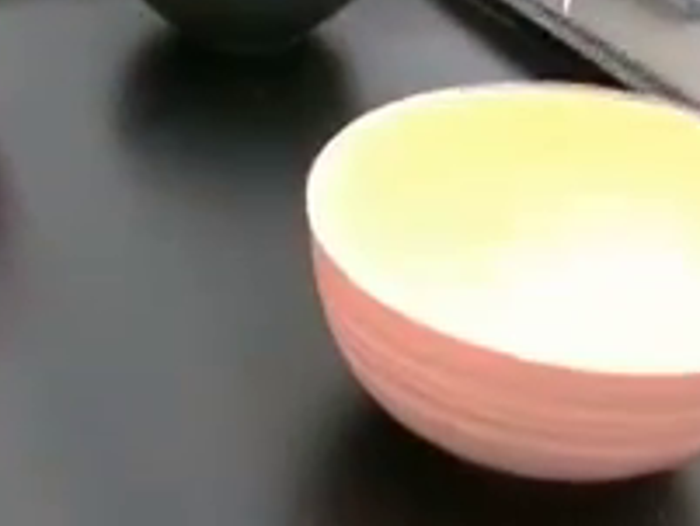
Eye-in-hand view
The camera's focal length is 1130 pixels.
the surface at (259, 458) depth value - 356 mm.
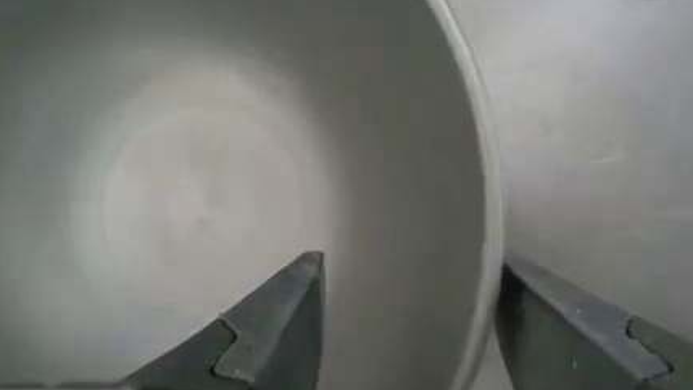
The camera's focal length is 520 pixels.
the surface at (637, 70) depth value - 162 mm.
